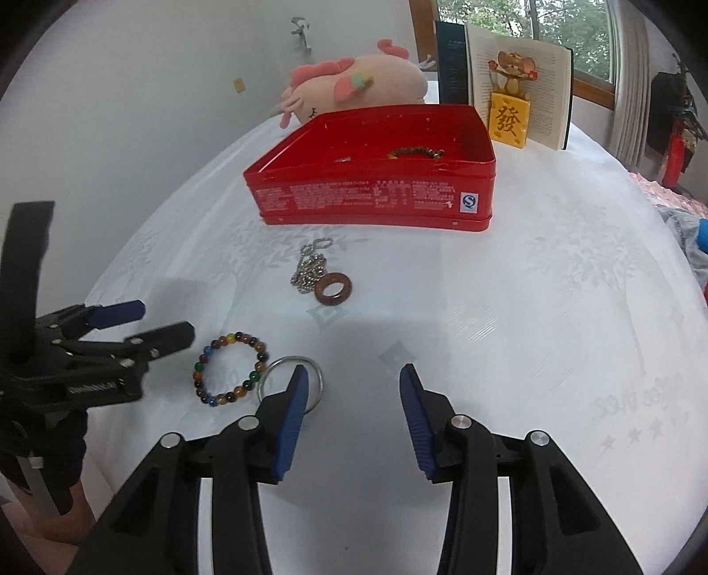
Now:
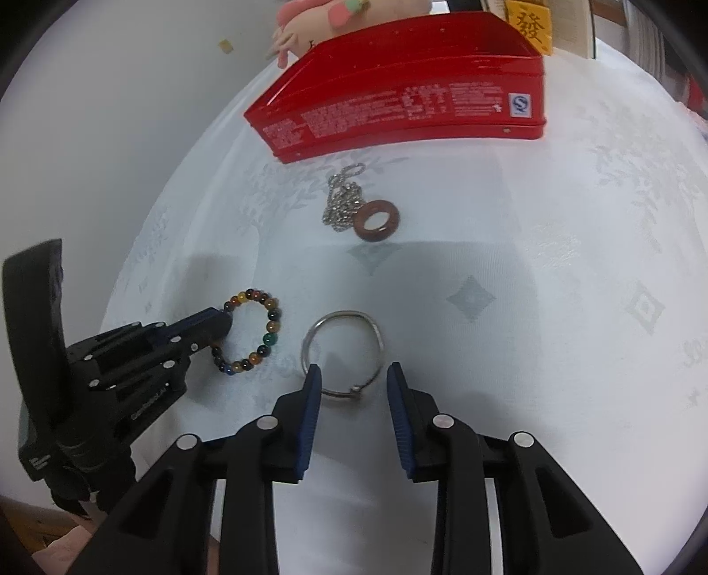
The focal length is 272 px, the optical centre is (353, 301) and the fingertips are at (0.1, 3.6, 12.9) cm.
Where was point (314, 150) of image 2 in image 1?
[294, 218]
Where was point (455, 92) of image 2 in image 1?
[416, 189]
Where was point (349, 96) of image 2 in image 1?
[331, 180]
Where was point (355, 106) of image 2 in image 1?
[334, 189]
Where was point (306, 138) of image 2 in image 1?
[290, 207]
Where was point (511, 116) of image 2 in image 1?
[460, 211]
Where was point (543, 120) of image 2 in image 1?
[488, 215]
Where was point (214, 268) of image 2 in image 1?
[192, 302]
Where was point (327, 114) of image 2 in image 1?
[310, 190]
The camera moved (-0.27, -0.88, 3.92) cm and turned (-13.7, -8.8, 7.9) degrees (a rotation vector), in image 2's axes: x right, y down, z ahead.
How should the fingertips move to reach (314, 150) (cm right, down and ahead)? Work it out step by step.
Same point in image 1: (294, 218)
Lens distortion: too large to triangulate
Estimated depth ≈ 21.6 cm
Right of the camera ≈ -3.5 cm
Down from the camera ≈ -13.7 cm
From the fingertips = (right, down, depth) - fingertips = (-3.5, -13.7, 21.6) - (0.1, 3.6, 12.9) = (-3.6, -17.3, 8.7) cm
If I closed now, would that point be between the fingertips? no
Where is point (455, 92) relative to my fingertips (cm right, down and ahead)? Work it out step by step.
Same point in image 1: (416, 189)
Lens distortion: too large to triangulate
Estimated depth ≈ 13.1 cm
Right of the camera ≈ 6.8 cm
Down from the camera ≈ -13.9 cm
From the fingertips = (right, down, depth) - fingertips = (6.8, -13.9, 13.1) - (0.1, 3.6, 12.9) = (6.7, -17.5, 0.2) cm
If I closed now, would that point be between the fingertips? no
